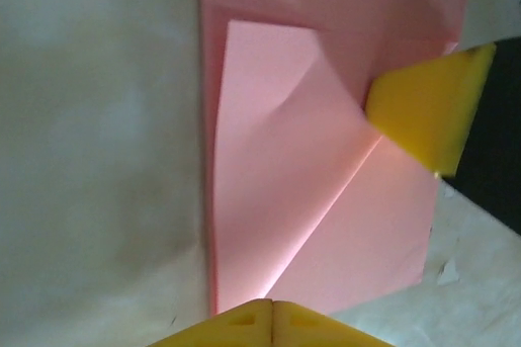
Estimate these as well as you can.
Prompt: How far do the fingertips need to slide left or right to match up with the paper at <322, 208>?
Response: 0.6 inches right

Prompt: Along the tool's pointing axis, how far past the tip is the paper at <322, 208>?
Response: 1.8 inches

